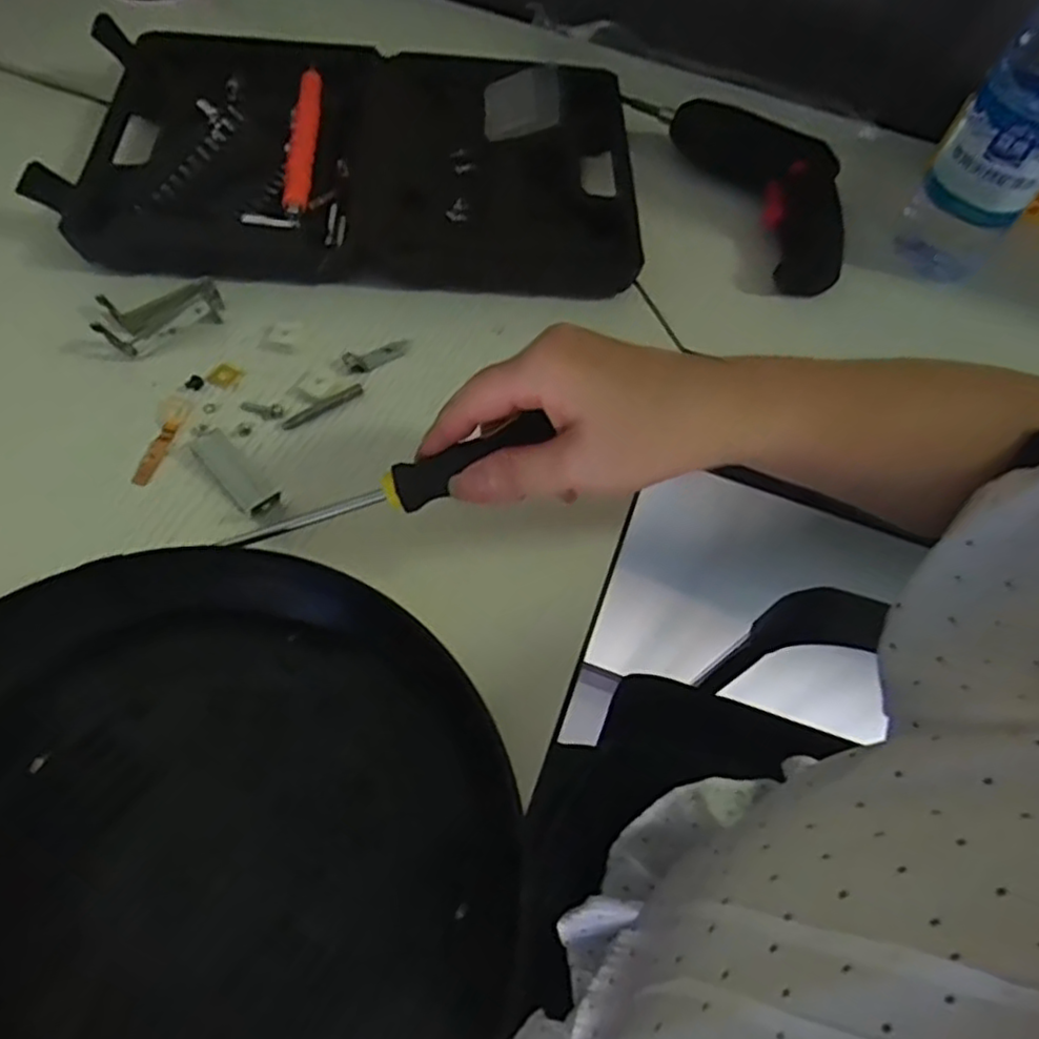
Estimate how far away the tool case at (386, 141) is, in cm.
47.4
